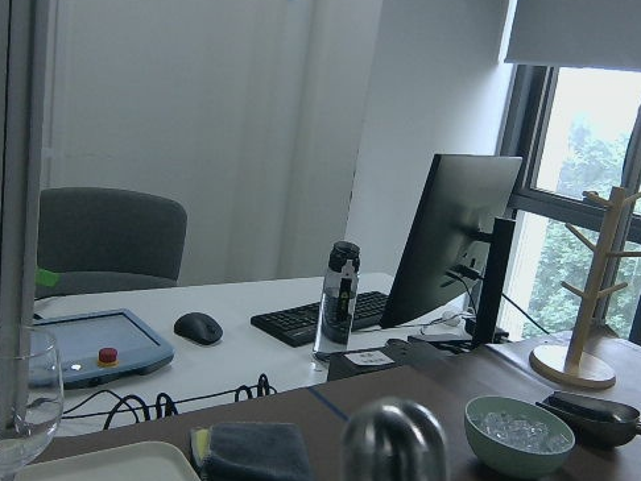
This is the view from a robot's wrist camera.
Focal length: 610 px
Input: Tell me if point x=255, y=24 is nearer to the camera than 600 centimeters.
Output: yes
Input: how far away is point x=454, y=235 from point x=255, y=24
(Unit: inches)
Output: They're about 77.3 inches apart.
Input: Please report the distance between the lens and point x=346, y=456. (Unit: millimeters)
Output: It's about 138 millimeters away.
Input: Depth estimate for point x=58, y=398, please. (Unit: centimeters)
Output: 47.5 centimeters, roughly.
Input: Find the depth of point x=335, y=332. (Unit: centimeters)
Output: Roughly 118.8 centimeters.
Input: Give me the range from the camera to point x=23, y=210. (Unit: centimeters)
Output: Its depth is about 56.6 centimeters.
